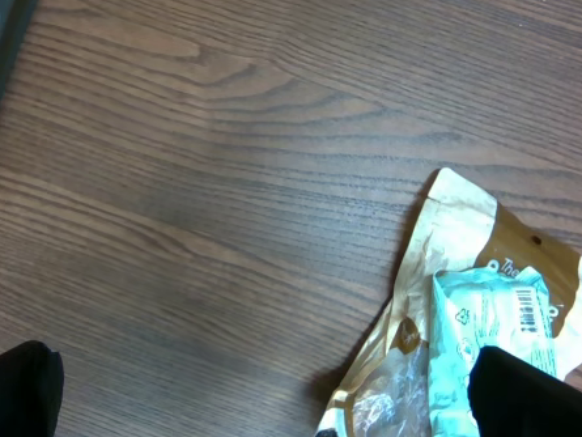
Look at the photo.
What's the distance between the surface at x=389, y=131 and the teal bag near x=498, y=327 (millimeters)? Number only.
139
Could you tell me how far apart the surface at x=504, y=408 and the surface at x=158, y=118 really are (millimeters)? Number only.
261
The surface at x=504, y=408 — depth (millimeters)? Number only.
86
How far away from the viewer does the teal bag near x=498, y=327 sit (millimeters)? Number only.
248
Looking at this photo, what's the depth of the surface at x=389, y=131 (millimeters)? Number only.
294
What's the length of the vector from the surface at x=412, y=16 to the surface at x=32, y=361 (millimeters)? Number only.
303
